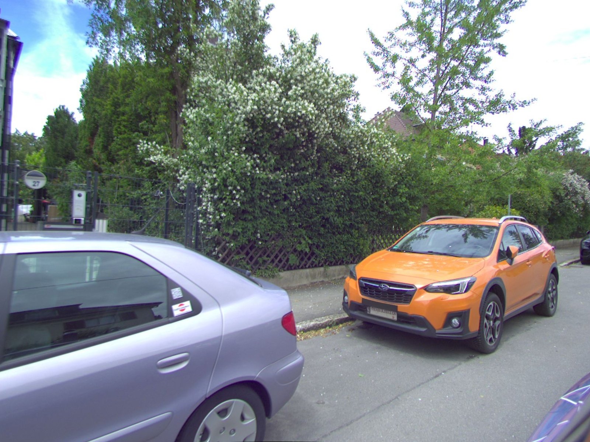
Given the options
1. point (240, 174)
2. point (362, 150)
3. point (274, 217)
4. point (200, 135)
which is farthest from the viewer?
point (362, 150)

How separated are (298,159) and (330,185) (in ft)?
3.48

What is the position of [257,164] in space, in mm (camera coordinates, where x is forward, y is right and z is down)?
(6442, -659, -974)

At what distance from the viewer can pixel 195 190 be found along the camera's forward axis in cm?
666

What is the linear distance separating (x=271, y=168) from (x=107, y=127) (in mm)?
6751

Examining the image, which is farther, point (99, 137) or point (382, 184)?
point (99, 137)

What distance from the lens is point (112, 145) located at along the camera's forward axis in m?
10.2

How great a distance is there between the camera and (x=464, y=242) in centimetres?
718

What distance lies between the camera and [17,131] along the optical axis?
32.5 metres

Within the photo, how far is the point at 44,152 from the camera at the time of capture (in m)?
19.4

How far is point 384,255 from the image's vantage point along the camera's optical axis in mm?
5230

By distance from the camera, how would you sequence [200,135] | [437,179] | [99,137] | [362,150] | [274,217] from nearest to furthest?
[200,135] < [274,217] < [362,150] < [437,179] < [99,137]

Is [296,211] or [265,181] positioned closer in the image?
[265,181]

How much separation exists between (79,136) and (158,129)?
6.55 metres

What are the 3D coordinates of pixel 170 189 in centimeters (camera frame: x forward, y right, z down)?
(779, -270, -66)

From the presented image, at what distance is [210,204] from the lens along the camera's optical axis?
637 centimetres

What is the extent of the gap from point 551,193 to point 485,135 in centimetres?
987

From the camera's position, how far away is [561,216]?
20.2 metres

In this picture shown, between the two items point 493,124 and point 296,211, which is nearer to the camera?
point 296,211

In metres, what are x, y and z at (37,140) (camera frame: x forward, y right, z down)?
(32.94, -23.99, -7.22)

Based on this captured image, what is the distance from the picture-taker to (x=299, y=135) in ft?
21.3

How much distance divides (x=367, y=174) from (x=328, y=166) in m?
1.13

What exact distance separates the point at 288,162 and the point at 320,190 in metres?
1.07
